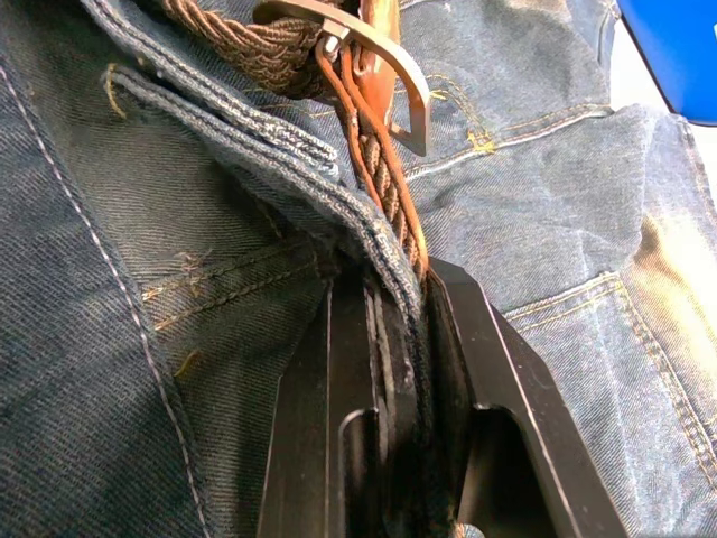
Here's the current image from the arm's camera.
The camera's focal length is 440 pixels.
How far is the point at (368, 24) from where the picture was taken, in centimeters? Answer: 8.8 centimeters from the camera.
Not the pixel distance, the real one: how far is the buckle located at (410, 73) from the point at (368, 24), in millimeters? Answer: My estimate is 14 millimeters.
